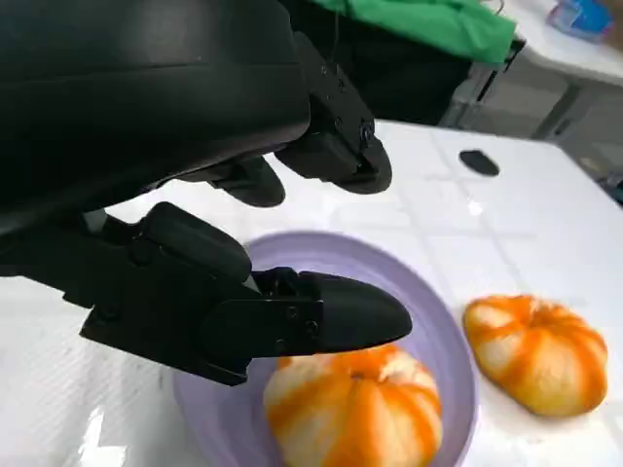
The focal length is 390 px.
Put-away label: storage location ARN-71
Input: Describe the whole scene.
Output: A black robotic hand reaches in from the left over a round purple plate on a shiny white table. A rounded orange and cream item that looks like a bread roll or a peeled fruit sits on the plate, and a similar one lies on the table to the right. Behind the table there is bright green material over something black, and part of another white table is visible at the upper right.
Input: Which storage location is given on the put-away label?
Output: The storage location on the label is ARN-71.
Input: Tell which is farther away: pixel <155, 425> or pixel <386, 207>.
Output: pixel <386, 207>
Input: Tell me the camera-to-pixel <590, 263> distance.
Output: 40.2 cm
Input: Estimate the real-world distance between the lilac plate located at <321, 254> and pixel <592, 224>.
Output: 35.9 cm
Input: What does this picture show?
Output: It shows a black robotic hand above a purple plate holding an orange and cream rounded item, with a similar item beside the plate on a white table.
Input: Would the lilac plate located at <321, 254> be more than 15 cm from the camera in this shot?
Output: yes
